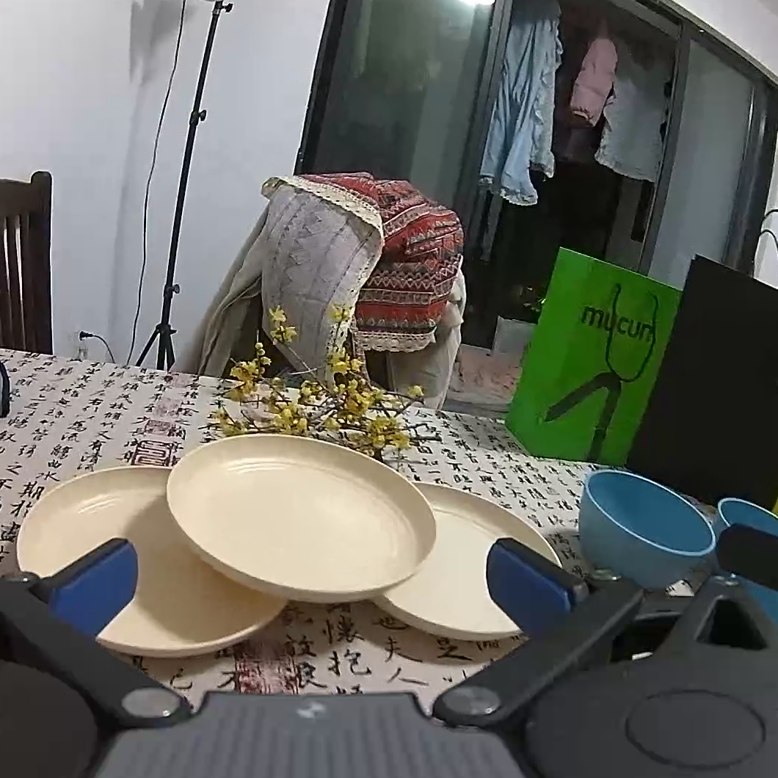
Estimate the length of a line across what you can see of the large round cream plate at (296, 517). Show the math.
Real size: about 19.5 cm
Edge pixels: (168, 485), (430, 550)
Size in pixels = sqrt((430 - 168)^2 + (550 - 485)^2) = 270 px
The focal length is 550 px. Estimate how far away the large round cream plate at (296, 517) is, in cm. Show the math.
Distance = focal length * real size / size in pixels = 550 * 19.5 / 270 = 39.7 cm
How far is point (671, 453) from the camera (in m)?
0.682
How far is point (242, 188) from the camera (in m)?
1.761
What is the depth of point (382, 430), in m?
0.598
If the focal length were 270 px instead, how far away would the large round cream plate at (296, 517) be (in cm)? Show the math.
Distance = focal length * real size / size in pixels = 270 * 19.5 / 270 = 19.5 cm
